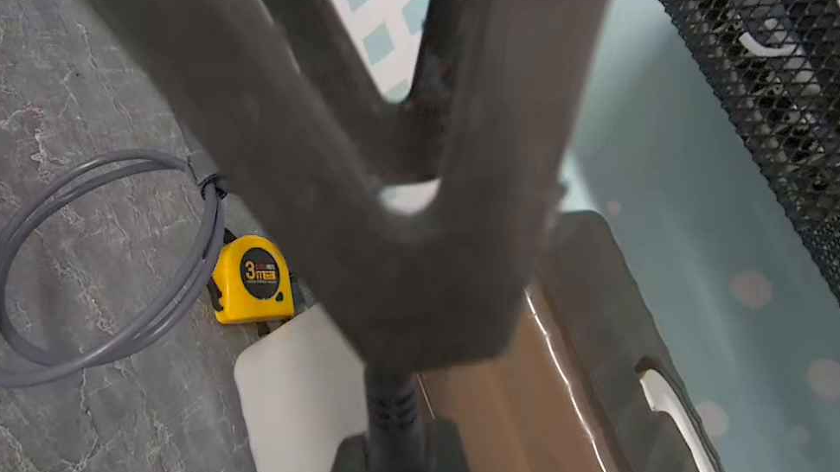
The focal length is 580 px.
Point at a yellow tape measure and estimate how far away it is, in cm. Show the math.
Position in the image: (249, 277)
Edge pixels: (244, 236), (256, 320)
Span in the image = √((256 − 244)² + (320 − 236)²) = 85 px
Actual span ≈ 5.5 cm
Distance from the camera = focal length × actual span ÷ span in the image = 580 × 5.5 ÷ 85 = 37.5 cm
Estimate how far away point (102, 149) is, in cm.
38.8
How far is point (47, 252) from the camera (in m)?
0.331
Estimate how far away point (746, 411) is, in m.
0.368
